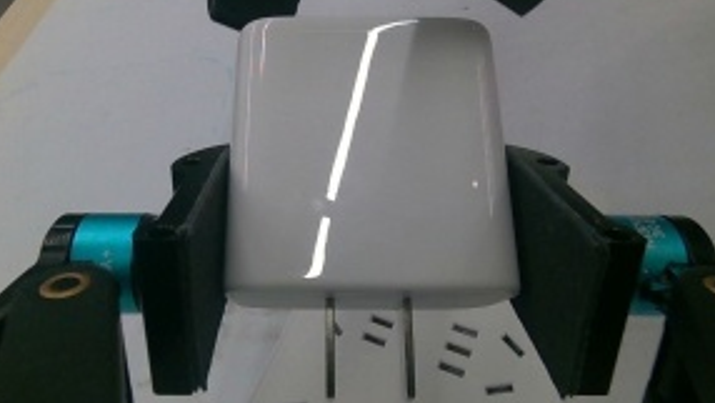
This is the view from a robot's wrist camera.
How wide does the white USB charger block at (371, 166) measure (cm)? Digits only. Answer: 4.9
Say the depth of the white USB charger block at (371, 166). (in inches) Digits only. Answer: 3.7
